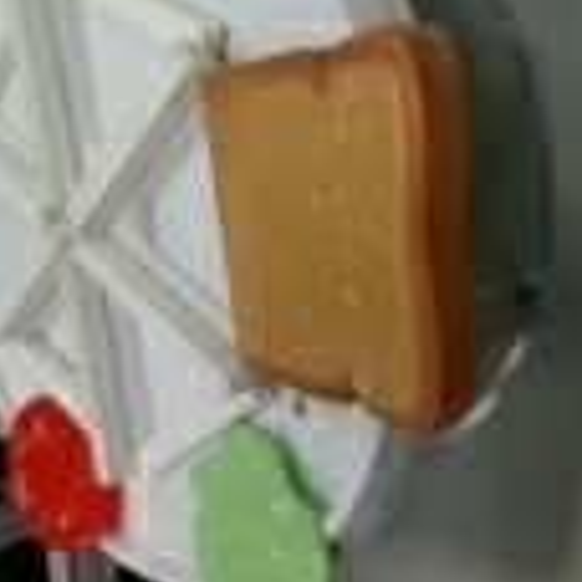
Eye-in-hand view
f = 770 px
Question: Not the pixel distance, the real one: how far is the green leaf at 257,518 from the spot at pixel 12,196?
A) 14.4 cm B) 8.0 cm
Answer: A) 14.4 cm

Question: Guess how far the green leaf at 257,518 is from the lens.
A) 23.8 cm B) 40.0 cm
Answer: A) 23.8 cm

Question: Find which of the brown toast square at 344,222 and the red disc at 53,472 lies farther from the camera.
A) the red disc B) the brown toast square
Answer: A) the red disc

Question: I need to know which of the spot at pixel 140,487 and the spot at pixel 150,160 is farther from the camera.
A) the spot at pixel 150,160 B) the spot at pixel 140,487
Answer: B) the spot at pixel 140,487

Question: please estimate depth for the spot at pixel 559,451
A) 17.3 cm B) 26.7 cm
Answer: B) 26.7 cm

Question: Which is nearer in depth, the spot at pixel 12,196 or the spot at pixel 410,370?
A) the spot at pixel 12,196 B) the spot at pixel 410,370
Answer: B) the spot at pixel 410,370

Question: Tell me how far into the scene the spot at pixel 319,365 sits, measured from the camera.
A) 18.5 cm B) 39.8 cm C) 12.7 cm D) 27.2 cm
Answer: A) 18.5 cm

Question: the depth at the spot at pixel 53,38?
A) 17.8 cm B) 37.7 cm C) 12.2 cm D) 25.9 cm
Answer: D) 25.9 cm

